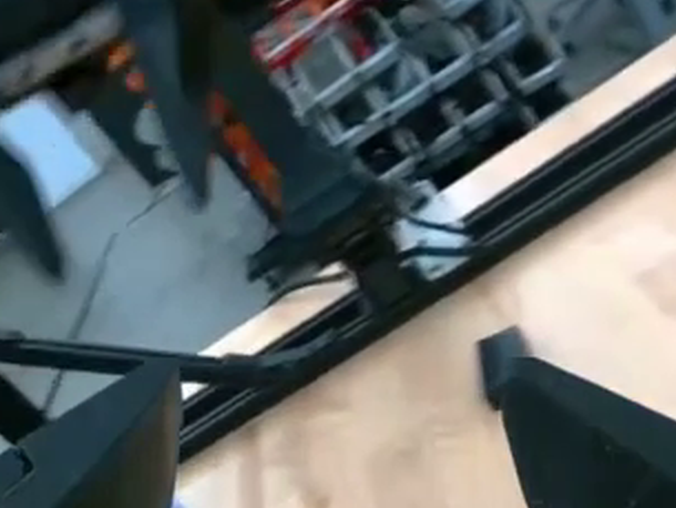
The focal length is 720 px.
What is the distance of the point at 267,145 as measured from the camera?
587 mm

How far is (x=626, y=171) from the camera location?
25.07 inches

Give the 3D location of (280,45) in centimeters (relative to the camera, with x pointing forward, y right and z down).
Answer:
(236.0, -19.5, -68.4)

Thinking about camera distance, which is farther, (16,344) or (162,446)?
(16,344)

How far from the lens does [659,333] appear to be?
487mm

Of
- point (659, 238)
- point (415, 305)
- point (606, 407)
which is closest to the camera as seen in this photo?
point (606, 407)

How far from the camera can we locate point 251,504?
586mm

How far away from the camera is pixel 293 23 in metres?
2.33

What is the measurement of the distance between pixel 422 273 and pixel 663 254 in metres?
0.20

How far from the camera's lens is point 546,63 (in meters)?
2.39

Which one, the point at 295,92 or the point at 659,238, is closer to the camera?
the point at 659,238

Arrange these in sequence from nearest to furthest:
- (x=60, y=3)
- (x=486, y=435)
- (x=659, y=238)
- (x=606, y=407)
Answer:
(x=606, y=407) → (x=60, y=3) → (x=486, y=435) → (x=659, y=238)

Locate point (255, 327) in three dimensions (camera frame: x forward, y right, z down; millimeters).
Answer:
(810, -95, 83)

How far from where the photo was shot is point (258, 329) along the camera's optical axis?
805 millimetres

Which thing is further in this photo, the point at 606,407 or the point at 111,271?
the point at 111,271

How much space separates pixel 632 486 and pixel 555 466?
1.6cm

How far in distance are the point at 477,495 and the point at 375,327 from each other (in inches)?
8.81

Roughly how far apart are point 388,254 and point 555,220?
147 millimetres

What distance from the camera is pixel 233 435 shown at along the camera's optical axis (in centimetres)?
68.1

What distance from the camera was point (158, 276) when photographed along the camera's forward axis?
379.6cm

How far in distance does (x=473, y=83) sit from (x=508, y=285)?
184.5 centimetres

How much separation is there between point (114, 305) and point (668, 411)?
3.71 m

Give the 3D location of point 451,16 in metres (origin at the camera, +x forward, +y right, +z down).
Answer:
(2.265, 0.342, -0.731)
